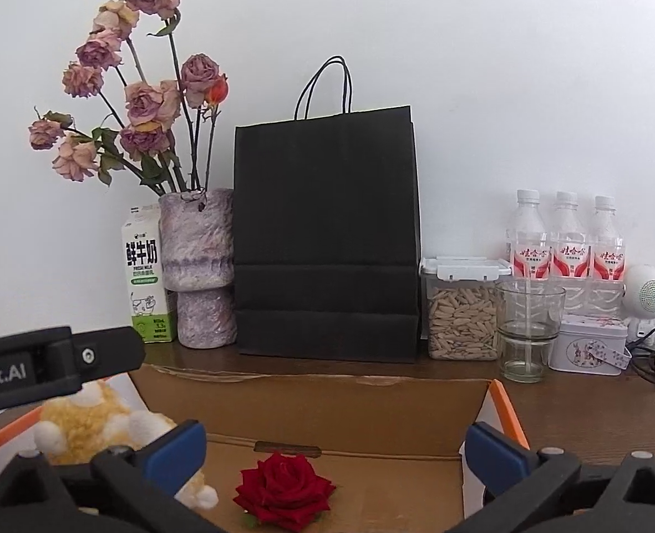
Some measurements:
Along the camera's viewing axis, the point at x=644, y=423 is 11.6 in out.
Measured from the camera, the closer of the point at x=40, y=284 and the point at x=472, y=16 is the point at x=472, y=16.
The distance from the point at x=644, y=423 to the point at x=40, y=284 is 46.7 in.
